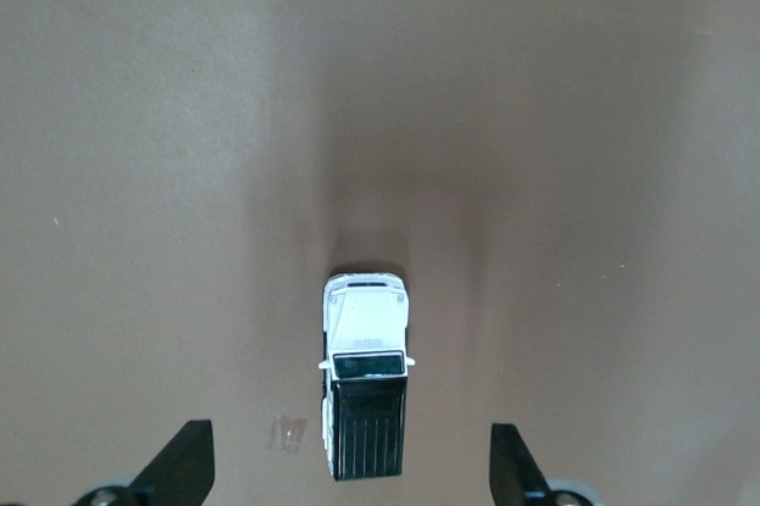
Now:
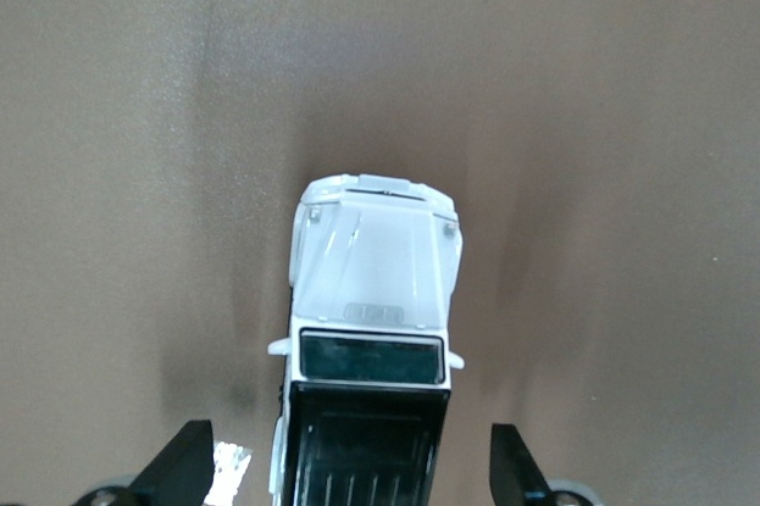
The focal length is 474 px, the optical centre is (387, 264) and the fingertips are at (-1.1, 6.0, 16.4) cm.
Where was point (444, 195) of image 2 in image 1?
[396, 277]
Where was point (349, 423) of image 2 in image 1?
[361, 397]
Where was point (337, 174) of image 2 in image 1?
[342, 273]
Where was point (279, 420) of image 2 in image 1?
[324, 399]
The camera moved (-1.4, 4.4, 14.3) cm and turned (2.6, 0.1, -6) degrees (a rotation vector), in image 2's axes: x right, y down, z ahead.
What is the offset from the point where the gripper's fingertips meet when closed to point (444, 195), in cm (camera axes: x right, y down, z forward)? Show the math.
In image 1: (396, 277)
Lens distortion: small
Corrected for the turn = (396, 277) rotated by (-2.6, -0.1, 6) degrees = (393, 299)
Disparity in y = 299 - 195 = 104 px
Pixels from centre = 299 - 264 = 35 px
Depth = (focal length · move down - pixels from centre · move ahead) / disparity = (474 · 4.4 - 35 · 14.3) / 104 = (2085.6 - 500.5) / 104 = 1585.1 / 104 = 15.2 cm
Right of the camera = (x - centre x) · depth / focal length = (444 - 387) · 15.2 / 474 = 1.8 cm
Down from the camera = (y - centre y) · depth / focal length = (195 - 264) · 15.2 / 474 = -2.2 cm
Offset = (right, down, depth) - fingertips = (1.8, -2.2, 15.2) - (-1.1, 6.0, 16.4) = (2.9, -8.2, -1.2) cm
Would closing now pinch that exact spot? no
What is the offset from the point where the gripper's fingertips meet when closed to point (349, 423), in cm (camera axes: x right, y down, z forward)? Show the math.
In image 1: (361, 397)
Lens distortion: small
Corrected for the turn = (361, 397) rotated by (-2.6, -0.1, 6) degrees = (345, 417)
Disparity in y = 417 - 423 = -6 px, too small to triangulate
Depth ≈ 12.2 cm
Right of the camera = (x - centre x) · depth / focal length = (349 - 387) · 12.2 / 474 = -1.0 cm
Down from the camera = (y - centre y) · depth / focal length = (423 - 264) · 12.2 / 474 = 4.1 cm
Offset = (right, down, depth) - fingertips = (-1.0, 4.1, 12.2) - (-1.1, 6.0, 16.4) = (0.1, -1.9, -4.2) cm
Would closing now pinch that exact spot? no
